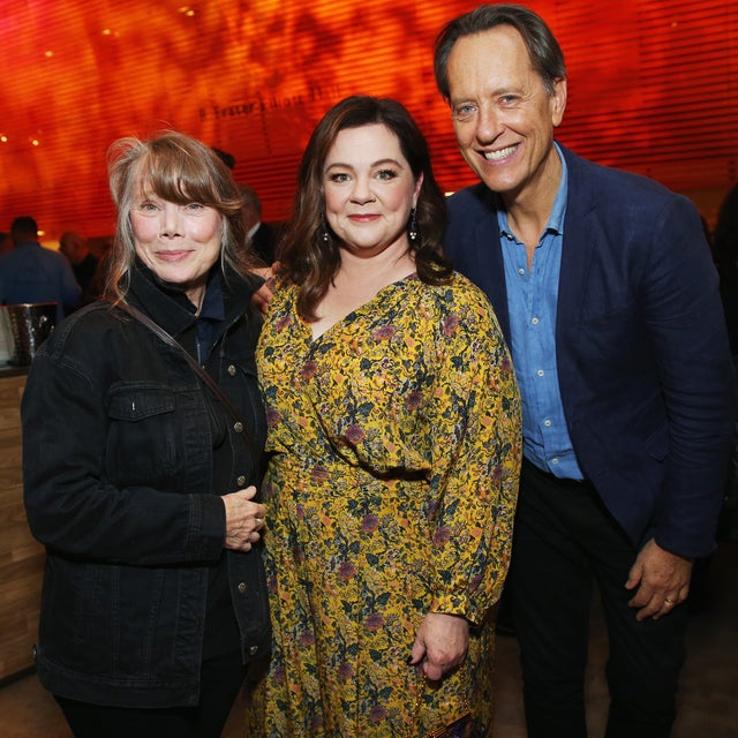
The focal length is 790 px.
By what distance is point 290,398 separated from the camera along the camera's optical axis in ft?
5.77

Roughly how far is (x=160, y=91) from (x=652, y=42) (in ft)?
14.9

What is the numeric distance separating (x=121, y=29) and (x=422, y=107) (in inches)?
138

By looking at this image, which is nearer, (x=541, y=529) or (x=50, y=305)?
(x=541, y=529)

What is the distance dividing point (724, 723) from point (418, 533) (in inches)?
64.8

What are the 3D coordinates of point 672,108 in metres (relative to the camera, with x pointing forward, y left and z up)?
(5.01, -1.93, 1.65)

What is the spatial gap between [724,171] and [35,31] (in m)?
6.89

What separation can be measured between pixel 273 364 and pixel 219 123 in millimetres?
5965

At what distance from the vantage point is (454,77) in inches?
71.7

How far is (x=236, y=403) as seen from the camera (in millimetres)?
1700

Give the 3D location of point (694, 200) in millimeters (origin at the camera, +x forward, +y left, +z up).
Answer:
(5082, -2101, 1090)

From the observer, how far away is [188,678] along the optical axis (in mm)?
1566

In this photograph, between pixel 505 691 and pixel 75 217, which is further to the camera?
pixel 75 217

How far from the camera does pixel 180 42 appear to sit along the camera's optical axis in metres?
7.19

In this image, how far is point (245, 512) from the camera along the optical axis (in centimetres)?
160

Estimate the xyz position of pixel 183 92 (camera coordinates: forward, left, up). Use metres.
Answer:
(7.32, 1.72, 2.56)

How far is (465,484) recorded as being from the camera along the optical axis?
1674mm

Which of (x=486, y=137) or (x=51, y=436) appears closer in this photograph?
(x=51, y=436)

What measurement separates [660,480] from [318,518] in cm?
80

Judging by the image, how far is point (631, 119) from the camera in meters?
5.11

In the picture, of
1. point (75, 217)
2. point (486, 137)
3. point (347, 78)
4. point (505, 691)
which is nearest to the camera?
point (486, 137)

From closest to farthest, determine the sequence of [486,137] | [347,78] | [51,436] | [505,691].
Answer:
[51,436] < [486,137] < [505,691] < [347,78]

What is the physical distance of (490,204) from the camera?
1.98 meters
